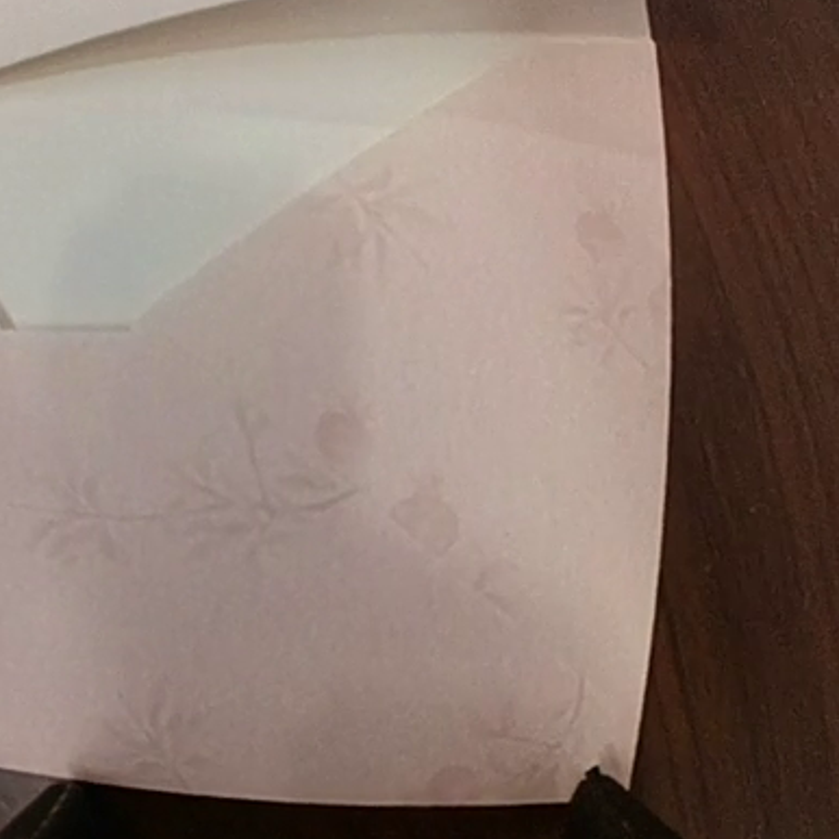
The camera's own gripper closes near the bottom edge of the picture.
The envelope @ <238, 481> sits 5.0 centimeters from the gripper's fingertips.
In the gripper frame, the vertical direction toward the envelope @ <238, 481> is up.
